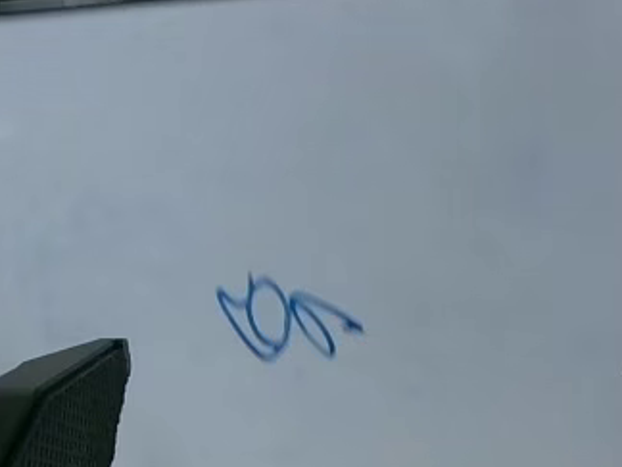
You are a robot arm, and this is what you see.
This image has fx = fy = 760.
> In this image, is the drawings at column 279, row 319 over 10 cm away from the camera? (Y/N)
Y
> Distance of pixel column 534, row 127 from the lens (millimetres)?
around 229 mm
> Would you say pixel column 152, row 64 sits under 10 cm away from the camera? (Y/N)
N
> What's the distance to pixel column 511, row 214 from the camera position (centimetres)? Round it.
around 24 cm
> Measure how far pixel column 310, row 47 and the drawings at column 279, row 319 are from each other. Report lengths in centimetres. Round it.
around 9 cm
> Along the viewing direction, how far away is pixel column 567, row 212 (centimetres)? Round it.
around 24 cm
